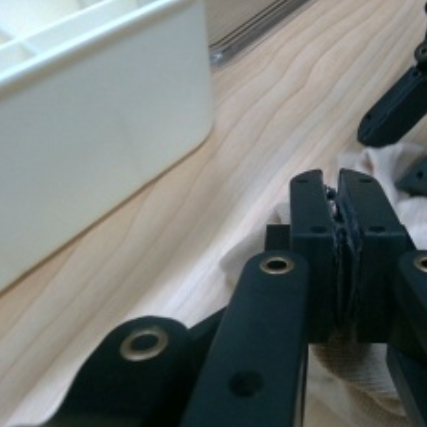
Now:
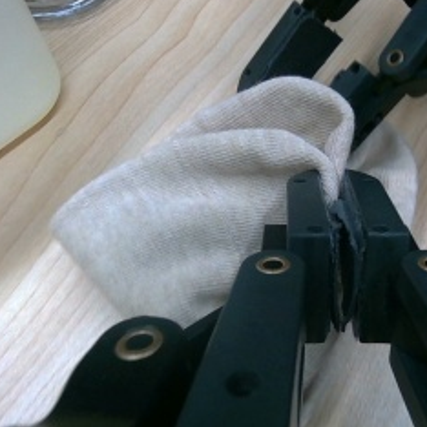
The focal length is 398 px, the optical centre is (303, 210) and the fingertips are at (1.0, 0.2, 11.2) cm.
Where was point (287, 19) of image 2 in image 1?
[406, 79]
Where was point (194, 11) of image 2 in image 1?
[309, 65]
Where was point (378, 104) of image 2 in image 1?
out of view
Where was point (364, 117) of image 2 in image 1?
out of view
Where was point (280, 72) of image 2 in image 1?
[396, 120]
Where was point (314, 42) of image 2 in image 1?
[424, 97]
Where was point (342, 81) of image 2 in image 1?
out of view
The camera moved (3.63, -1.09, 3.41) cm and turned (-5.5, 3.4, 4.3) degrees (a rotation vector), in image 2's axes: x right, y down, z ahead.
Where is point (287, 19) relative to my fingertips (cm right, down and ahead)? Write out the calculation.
Match in image 1: (406, 79)
Lens distortion: small
Without the rotation = (406, 79) rotated by (5.5, -3.4, -4.3) degrees = (373, 30)
Shift in x = 373 - 287 = 86 px
Pixels from centre = 373 - 303 = 70 px
Depth = (focal length * move right - pixels from centre * move ahead) / shift = (398 * 3.63 - 70 * 3.41) / 86 = (1444.74 - 238.7) / 86 = 1206.04 / 86 = 14.0 cm
Right of the camera = (x - centre x) * depth / focal length = (287 - 303) * 14.0 / 398 = -0.6 cm
Down from the camera = (y - centre y) * depth / focal length = (19 - 210) * 14.0 / 398 = -6.7 cm
From the fingertips = (right, down, depth) - fingertips = (-0.6, -6.7, 14.0) - (1.0, 0.2, 11.2) = (-1.6, -6.9, 2.8) cm
Is that point where the fingertips would close? no
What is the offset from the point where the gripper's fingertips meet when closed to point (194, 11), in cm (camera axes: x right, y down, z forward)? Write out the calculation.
Match in image 1: (309, 65)
Lens distortion: small
Without the rotation = (309, 65) rotated by (5.5, -3.4, -4.3) degrees = (272, 21)
Shift in x = 272 - 194 = 78 px
Pixels from centre = 272 - 303 = -31 px
Depth = (focal length * move right - pixels from centre * move ahead) / shift = (398 * 3.63 - (-31) * 3.41) / 78 = (1444.74 - (-105.71)) / 78 = 1550.45 / 78 = 19.9 cm
Right of the camera = (x - centre x) * depth / focal length = (194 - 303) * 19.9 / 398 = -5.5 cm
Down from the camera = (y - centre y) * depth / focal length = (11 - 210) * 19.9 / 398 = -9.9 cm
From the fingertips = (right, down, depth) - fingertips = (-5.5, -9.9, 19.9) - (1.0, 0.2, 11.2) = (-6.5, -10.1, 8.7) cm
Is that point where the fingertips would close? no
